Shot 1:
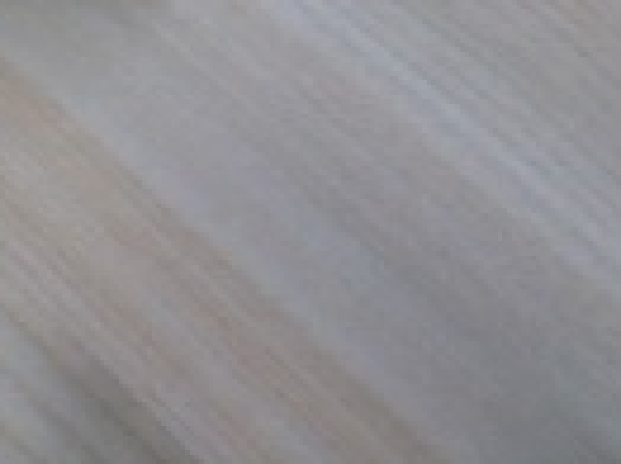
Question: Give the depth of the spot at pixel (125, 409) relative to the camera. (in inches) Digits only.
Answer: 4.8

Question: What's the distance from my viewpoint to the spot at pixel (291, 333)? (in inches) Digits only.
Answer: 4.9

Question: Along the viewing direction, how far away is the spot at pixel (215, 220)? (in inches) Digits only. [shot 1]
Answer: 5.1

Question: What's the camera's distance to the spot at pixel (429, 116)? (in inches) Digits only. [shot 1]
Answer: 5.2

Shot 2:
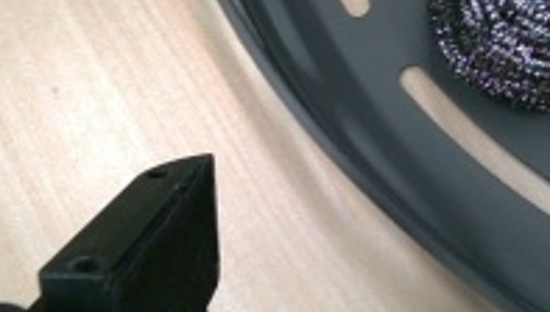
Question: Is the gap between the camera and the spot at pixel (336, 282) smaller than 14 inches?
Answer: yes

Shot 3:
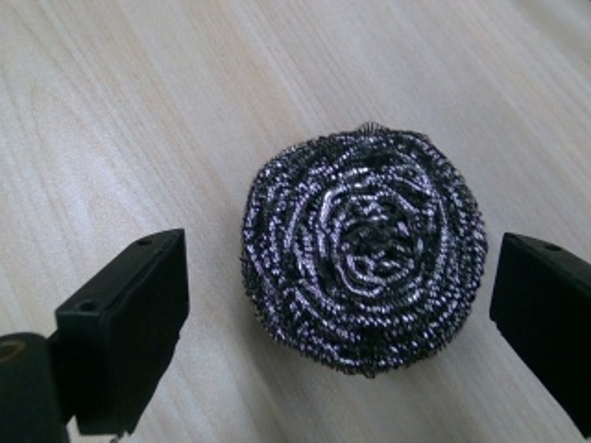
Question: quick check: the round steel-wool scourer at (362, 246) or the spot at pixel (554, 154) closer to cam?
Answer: round steel-wool scourer at (362, 246)

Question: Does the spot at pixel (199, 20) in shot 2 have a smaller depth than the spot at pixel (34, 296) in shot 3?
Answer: no

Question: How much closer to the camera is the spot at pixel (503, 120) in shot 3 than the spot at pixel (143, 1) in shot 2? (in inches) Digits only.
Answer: 2.8

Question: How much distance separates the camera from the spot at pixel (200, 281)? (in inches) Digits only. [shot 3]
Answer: 4.9

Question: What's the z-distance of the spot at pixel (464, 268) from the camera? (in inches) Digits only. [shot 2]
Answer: 6.1

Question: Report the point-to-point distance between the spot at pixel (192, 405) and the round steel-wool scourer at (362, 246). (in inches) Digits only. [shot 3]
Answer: 3.0

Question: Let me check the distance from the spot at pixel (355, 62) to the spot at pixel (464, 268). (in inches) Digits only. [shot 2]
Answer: 2.6

